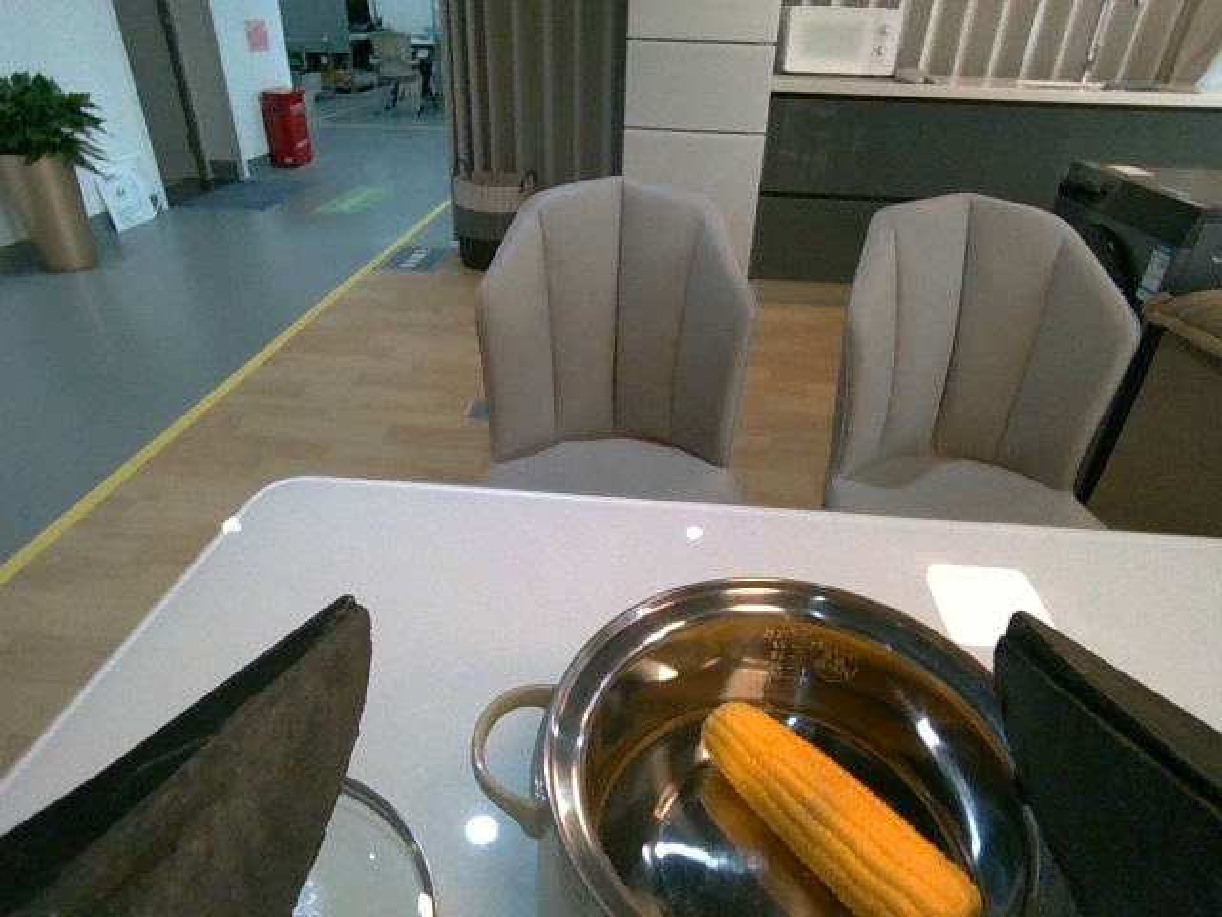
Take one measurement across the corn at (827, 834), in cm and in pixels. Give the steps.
Real size ≈ 5.0 cm
Edge pixels: (804, 862), (868, 788)
Size in pixels = √((868 − 804)² + (862 − 788)²) = 98 px
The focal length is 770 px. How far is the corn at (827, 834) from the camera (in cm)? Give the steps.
Distance from the camera = focal length × real size / size in pixels = 770 × 5.0 / 98 = 39.3 cm
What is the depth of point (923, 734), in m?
0.422
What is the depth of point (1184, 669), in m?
0.611
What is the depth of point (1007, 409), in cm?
135.2
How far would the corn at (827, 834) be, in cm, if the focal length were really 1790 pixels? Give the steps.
Distance from the camera = focal length × real size / size in pixels = 1790 × 5.0 / 98 = 91.3 cm
